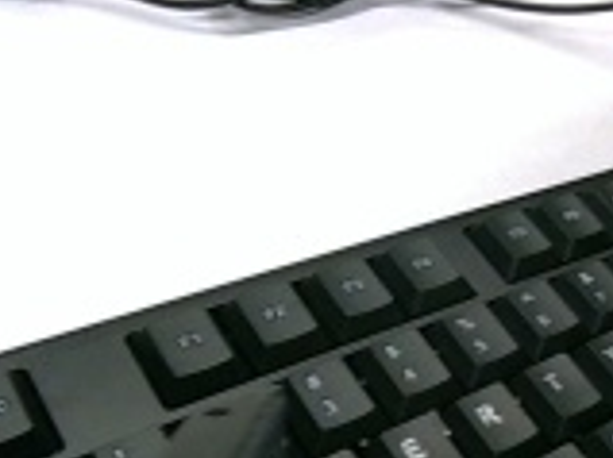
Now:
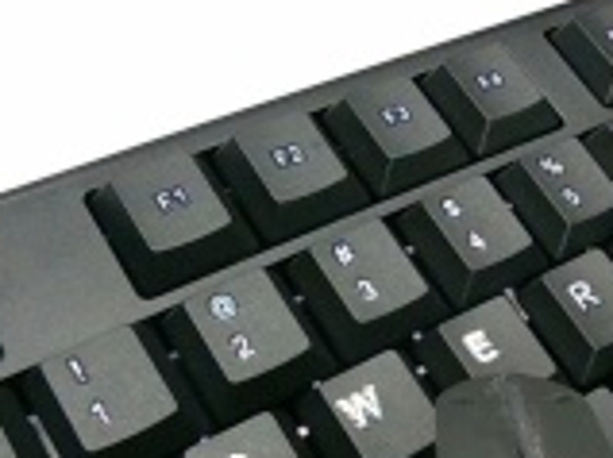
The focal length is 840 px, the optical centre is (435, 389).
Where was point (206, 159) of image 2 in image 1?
[215, 313]
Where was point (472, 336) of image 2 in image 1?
[406, 442]
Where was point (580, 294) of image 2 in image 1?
[485, 414]
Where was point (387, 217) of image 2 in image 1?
[345, 357]
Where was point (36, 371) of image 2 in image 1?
[90, 457]
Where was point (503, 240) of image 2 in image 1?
[429, 375]
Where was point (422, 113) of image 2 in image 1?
[371, 285]
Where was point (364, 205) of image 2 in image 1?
[328, 348]
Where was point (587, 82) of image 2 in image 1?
[495, 265]
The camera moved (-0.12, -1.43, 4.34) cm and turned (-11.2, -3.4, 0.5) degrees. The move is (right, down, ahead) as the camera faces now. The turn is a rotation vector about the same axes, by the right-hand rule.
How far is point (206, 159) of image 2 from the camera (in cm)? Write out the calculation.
Match in image 1: (215, 313)
Lens distortion: small
Without the rotation = (215, 313) rotated by (11.2, 3.4, -0.5) degrees = (259, 146)
Disparity in x = 259 − 206 = 53 px
Pixels from centre = 259 − 435 = -176 px
Depth = (focal length × move right − pixels from centre × move ahead) ÷ disparity = (840 × (-0.12) − (-176) × 4.34) ÷ 53 = (-100.8 − (-763.84)) ÷ 53 = 663.04 ÷ 53 = 12.5 cm
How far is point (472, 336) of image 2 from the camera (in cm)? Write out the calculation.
Match in image 1: (406, 442)
Lens distortion: small
Without the rotation = (406, 442) rotated by (11.2, 3.4, -0.5) degrees = (456, 277)
Disparity in y = 277 − 336 = -59 px
Pixels from centre = 277 − 389 = -112 px
Depth = (focal length × move down − pixels from centre × move ahead) ÷ disparity = (840 × (-1.43) − (-112) × 4.34) ÷ (-59) = (-1201.2 − (-486.08)) ÷ (-59) = -715.12 ÷ (-59) = 12.1 cm
